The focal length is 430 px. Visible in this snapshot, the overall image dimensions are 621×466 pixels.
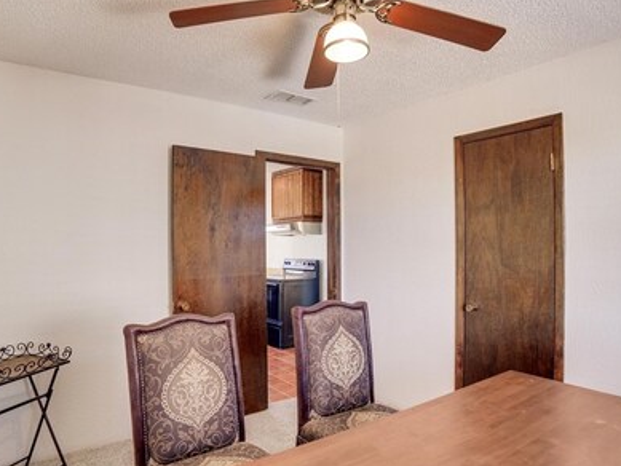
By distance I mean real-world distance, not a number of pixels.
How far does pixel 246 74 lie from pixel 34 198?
1541 millimetres

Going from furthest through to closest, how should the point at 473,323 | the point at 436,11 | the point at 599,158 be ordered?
the point at 473,323 → the point at 599,158 → the point at 436,11

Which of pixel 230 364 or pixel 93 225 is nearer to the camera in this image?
pixel 230 364

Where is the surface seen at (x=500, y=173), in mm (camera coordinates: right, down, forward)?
(1273, -395, 2891)

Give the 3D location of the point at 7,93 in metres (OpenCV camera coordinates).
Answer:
(-1.82, -0.83, 2.60)

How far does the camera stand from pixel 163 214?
123 inches

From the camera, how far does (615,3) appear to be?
2.05m

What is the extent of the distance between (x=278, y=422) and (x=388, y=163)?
7.46 ft

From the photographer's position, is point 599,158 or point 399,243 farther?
point 399,243

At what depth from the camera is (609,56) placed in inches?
95.2

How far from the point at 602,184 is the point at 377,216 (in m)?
1.71

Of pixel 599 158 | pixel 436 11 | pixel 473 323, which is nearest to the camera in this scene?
pixel 436 11

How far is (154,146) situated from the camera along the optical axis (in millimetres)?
3099

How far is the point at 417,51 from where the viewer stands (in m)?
2.54

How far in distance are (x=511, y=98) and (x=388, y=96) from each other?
86 centimetres

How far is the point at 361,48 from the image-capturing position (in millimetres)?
1556

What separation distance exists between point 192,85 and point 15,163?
3.98 ft

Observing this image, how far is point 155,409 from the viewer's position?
1600 millimetres

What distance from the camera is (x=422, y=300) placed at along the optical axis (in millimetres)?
3360

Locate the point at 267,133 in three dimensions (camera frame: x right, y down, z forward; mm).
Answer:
(-365, -834, 3650)

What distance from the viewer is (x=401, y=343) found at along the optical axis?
350cm

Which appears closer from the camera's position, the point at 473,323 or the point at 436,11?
the point at 436,11

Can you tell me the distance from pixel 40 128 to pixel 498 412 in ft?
9.67
